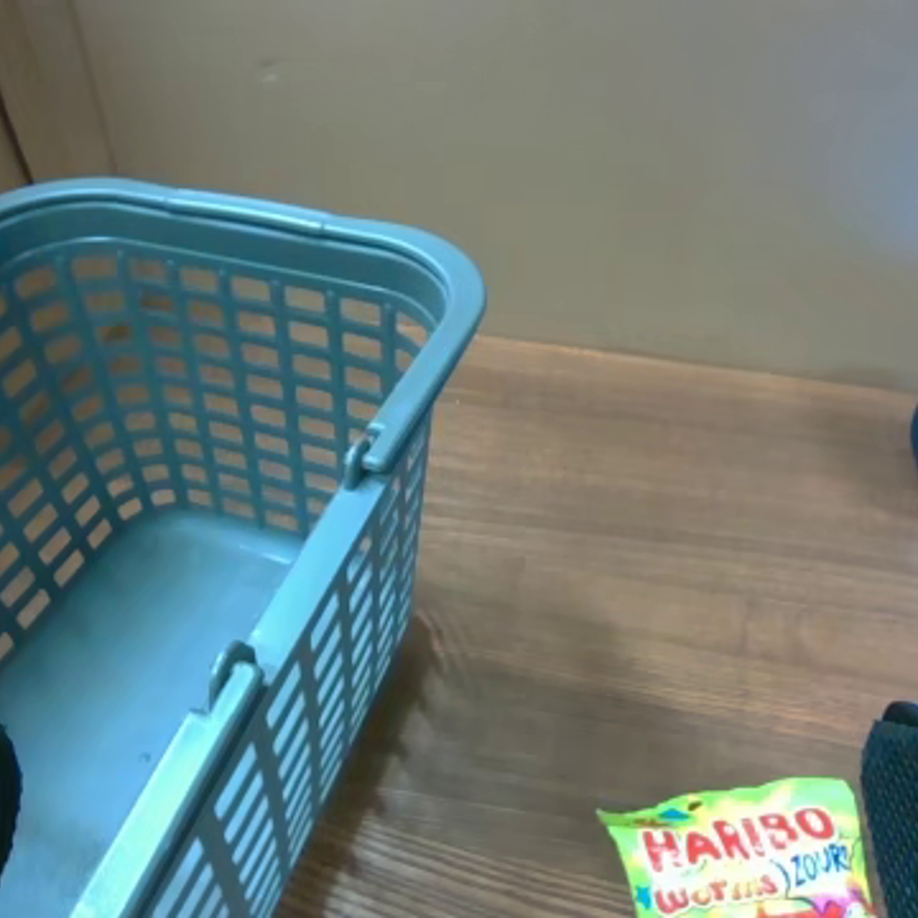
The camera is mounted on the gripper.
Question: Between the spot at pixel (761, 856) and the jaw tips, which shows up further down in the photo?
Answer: the spot at pixel (761, 856)

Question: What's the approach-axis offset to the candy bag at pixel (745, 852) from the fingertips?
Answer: 0.229 meters

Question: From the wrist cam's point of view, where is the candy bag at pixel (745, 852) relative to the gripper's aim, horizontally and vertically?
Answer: right: 0.159 meters, then down: 0.306 meters

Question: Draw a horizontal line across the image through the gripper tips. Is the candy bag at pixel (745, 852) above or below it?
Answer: below

